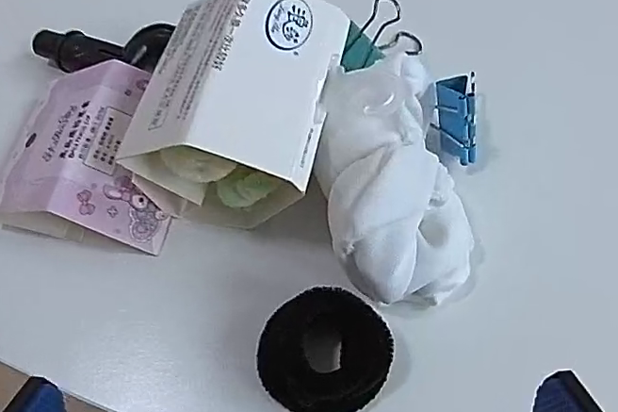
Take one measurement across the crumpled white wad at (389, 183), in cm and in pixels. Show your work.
True size ≈ 3.5 cm
Endpoints: (327, 201), (446, 167)
Size in the image = sqrt((446 - 327)^2 + (201 - 167)^2) = 124 px
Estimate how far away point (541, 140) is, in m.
0.191
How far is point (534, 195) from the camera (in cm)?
18.2
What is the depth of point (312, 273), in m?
0.180
